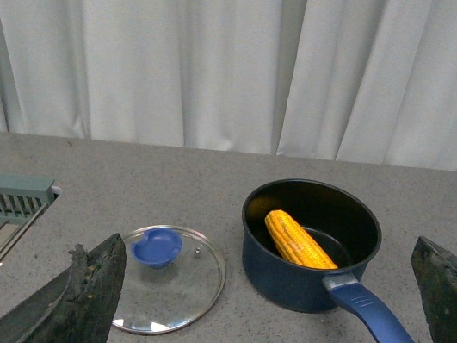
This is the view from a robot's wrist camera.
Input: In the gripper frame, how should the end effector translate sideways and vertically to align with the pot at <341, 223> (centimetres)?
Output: 14.2 centimetres right, 22.7 centimetres down.
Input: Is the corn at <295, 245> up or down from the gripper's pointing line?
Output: Down.
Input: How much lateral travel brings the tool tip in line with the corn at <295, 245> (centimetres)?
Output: 6.7 centimetres right.
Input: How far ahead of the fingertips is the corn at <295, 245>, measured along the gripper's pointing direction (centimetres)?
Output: 25.9 centimetres.
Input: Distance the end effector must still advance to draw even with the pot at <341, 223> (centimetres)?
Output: 31.7 centimetres.
